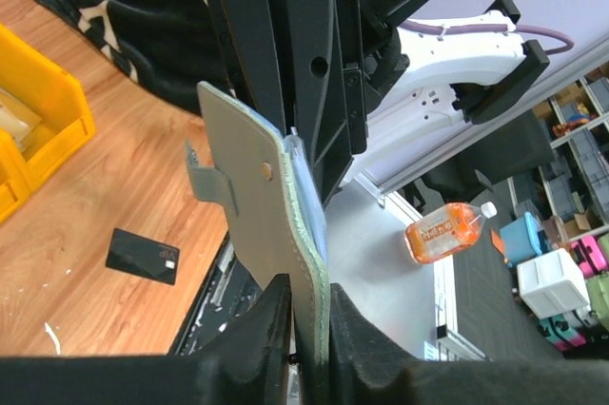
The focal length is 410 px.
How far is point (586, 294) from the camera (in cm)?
348.9
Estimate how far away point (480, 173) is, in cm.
229.5
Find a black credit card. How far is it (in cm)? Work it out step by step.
Location: (142, 257)
Opposite edges: (109, 247), (177, 266)
Size in pixels = √((177 − 109)² + (266 − 247)²) = 71 px
Actual size ≈ 8.2 cm
Distance from the camera = focal length × actual size / size in pixels = 410 × 8.2 / 71 = 47.4 cm
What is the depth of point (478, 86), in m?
0.487
